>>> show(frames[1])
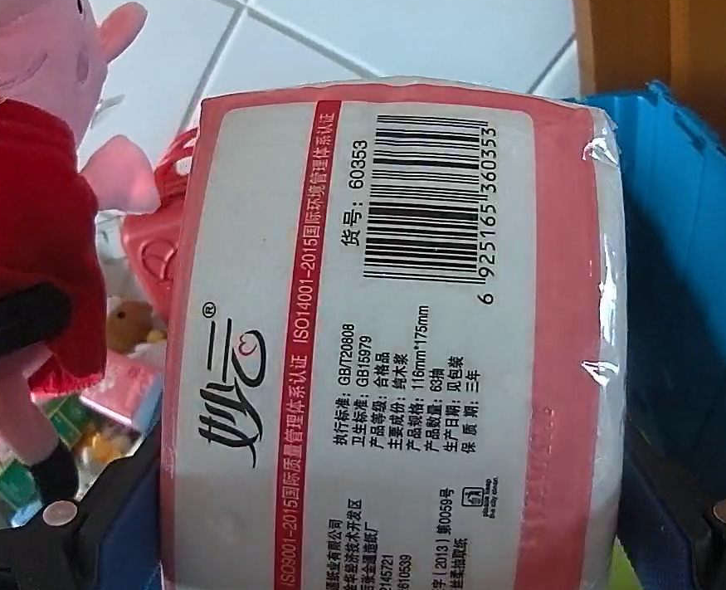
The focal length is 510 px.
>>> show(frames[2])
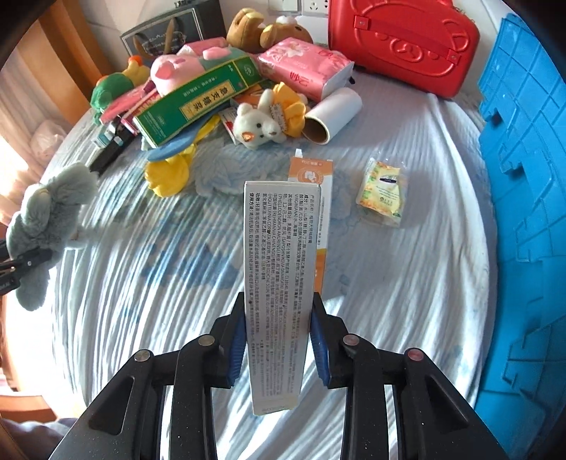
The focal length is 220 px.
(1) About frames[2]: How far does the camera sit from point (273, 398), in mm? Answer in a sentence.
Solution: Its depth is about 112mm.
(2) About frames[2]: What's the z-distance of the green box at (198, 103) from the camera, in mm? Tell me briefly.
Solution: Approximately 228mm.
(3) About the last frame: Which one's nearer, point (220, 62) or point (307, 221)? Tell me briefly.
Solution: Point (307, 221), by the look of it.
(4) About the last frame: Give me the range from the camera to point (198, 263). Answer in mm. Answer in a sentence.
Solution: It's roughly 210mm from the lens.
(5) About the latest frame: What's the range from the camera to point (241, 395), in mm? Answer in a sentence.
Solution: Its depth is about 160mm.
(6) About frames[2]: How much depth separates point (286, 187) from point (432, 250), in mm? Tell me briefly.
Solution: Roughly 102mm.
